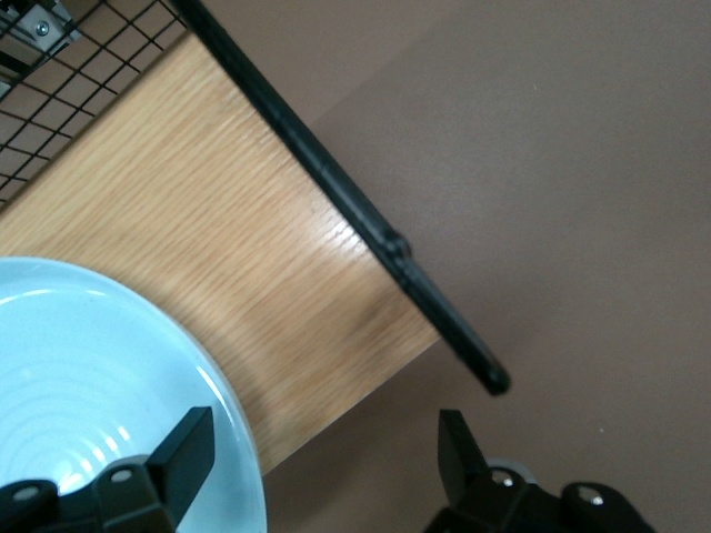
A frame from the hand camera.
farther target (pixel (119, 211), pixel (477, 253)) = pixel (477, 253)
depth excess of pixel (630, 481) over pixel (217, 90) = 132mm
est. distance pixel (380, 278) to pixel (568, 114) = 229mm
